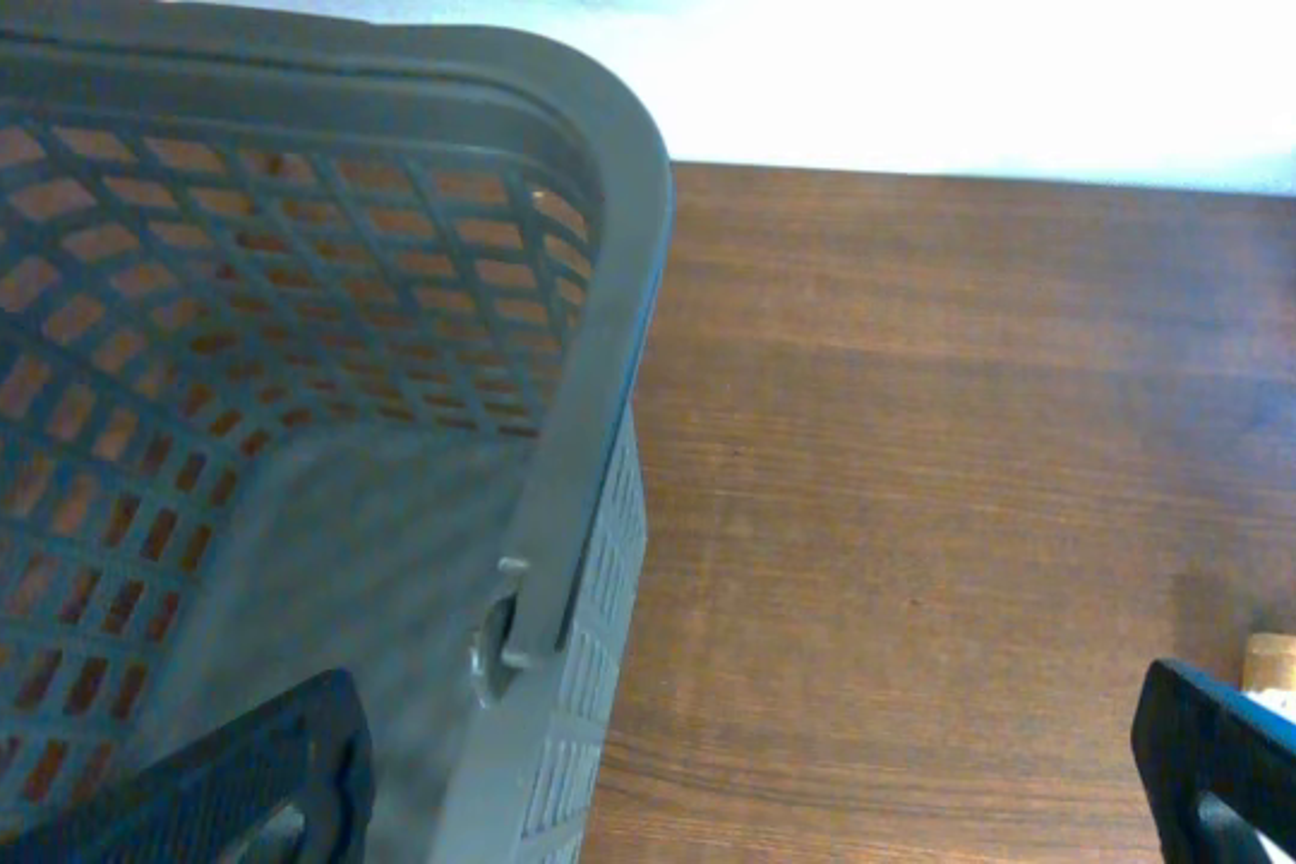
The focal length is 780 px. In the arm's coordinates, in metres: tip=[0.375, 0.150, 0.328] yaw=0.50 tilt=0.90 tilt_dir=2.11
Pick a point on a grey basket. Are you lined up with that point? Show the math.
Grey basket: pixel (394, 409)
Going straight down, the gripper lands at: (785, 783)
Gap right in the picture ≈ -0.224 m
Gap up in the picture ≈ 0.195 m
Picture right, in the arm's axes = (cos(yaw), sin(yaw)) = (cos(0.50), sin(0.50)) = (0.878, 0.479)
Picture up, in the arm's axes = (-sin(yaw), cos(yaw)) = (-0.479, 0.878)
Move = gap right × picture right + gap up × picture up = -0.224 × (0.878, 0.479) + 0.195 × (-0.479, 0.878) = (-0.290, 0.064) m
New position = tip + move = (0.375, 0.150) + (-0.290, 0.064) = (0.085, 0.214) m
Length of the move = √((-0.290)² + 0.064²) = 0.297 m
Lined up (within 0.02 m)? 0.297 ≥ 0.02, so no
